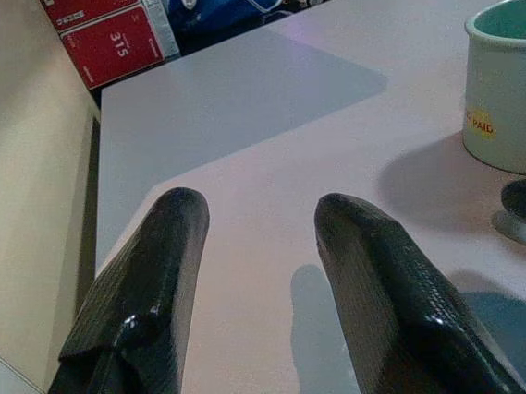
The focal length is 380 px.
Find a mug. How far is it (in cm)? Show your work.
Pixel: (494, 133)
Edge pixels: (494, 5), (494, 166)
Span in pixels = 166 − 5 = 161 px
Real span ≈ 9.8 cm
Distance from the camera = focal length × real span ÷ span in pixels = 380 × 9.8 ÷ 161 = 23.1 cm
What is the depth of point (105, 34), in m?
0.66
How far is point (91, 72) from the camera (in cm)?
68.3
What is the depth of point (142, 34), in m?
0.68
